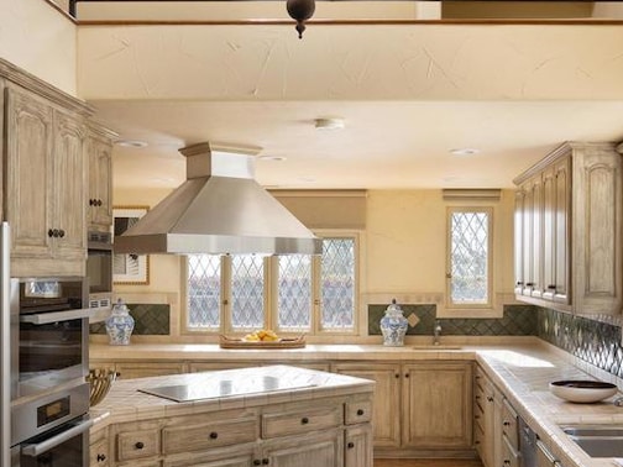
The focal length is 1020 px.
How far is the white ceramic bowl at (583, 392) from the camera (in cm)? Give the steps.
Opposite edges: (550, 391), (617, 391)
True size ≈ 36.4 cm
Size in pixels = 617 - 550 = 67 px
Depth = focal length · true size / size in pixels = 1020 · 36.4 / 67 = 554.1 cm
